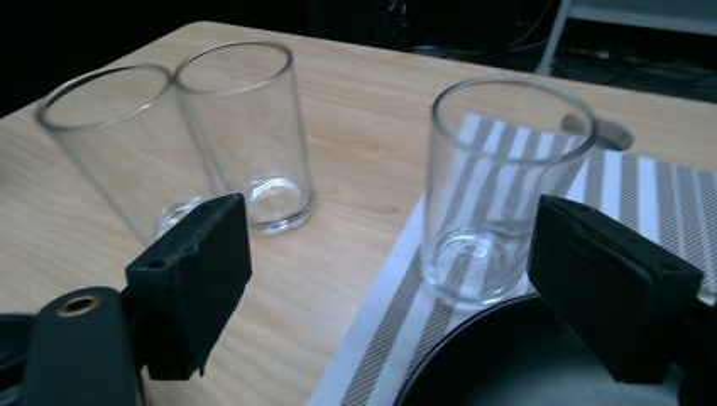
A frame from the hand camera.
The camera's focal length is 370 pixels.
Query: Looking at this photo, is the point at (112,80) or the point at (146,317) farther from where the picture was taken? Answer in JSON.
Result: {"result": "point at (112,80)"}
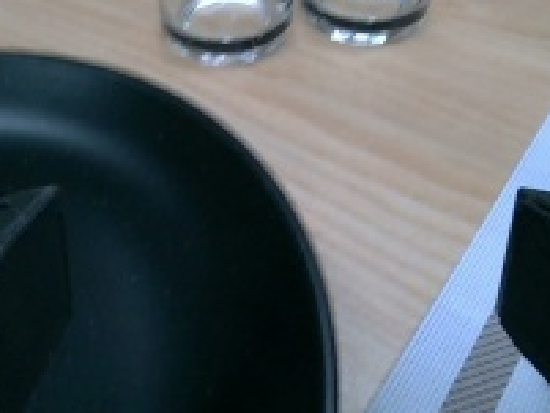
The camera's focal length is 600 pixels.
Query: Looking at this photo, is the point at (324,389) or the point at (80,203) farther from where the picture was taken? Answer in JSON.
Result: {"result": "point at (80,203)"}
